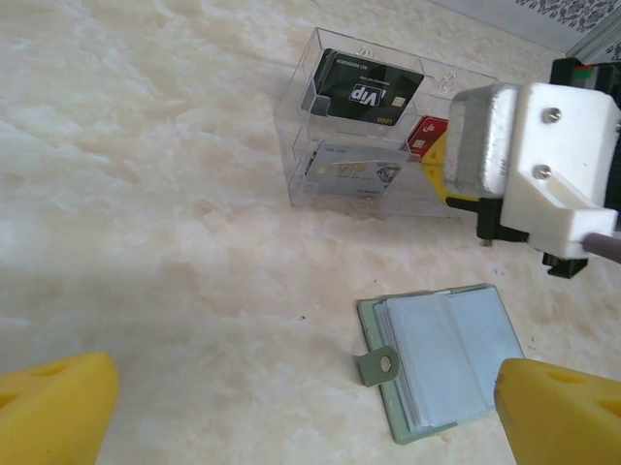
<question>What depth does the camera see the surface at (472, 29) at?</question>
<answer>0.646 m</answer>
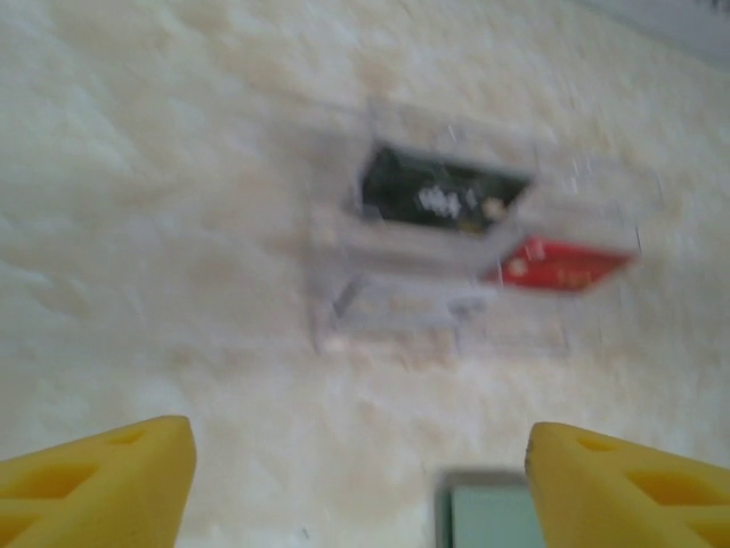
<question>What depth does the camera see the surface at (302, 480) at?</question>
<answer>0.236 m</answer>
